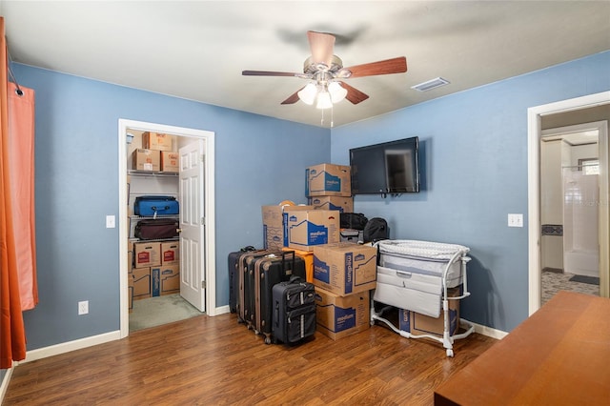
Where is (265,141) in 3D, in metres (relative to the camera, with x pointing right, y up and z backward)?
(-0.52, 0.81, -3.91)

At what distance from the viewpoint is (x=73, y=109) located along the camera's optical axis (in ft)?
8.71

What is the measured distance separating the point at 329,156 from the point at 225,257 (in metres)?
2.23

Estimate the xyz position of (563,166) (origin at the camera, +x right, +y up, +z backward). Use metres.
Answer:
(4.24, 0.60, -4.84)

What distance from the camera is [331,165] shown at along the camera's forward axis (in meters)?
4.01

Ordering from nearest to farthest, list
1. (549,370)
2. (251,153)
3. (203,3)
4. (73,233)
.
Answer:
(549,370) → (203,3) → (73,233) → (251,153)

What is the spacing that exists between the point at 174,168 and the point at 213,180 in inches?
53.3

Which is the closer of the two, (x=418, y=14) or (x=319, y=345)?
(x=418, y=14)

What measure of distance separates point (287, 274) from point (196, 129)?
75.3 inches

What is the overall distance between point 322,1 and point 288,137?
8.12ft

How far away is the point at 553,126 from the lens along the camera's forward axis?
3.75 meters

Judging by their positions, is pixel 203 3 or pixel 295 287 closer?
pixel 203 3

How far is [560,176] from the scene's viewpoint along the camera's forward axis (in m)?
4.95

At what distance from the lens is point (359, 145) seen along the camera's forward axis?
420 cm

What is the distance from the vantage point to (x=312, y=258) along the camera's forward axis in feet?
10.6

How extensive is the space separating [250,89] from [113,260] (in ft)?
7.02

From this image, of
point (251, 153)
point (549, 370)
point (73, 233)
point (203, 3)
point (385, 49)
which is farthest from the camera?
point (251, 153)

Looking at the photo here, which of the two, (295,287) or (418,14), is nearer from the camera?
(418,14)

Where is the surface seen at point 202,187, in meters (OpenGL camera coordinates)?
(-1.21, 0.19, -3.49)

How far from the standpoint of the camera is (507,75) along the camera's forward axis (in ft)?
8.90

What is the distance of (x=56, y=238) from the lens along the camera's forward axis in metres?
2.57

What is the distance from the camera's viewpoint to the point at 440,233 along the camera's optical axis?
3.30 metres

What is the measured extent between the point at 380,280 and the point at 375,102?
200 centimetres
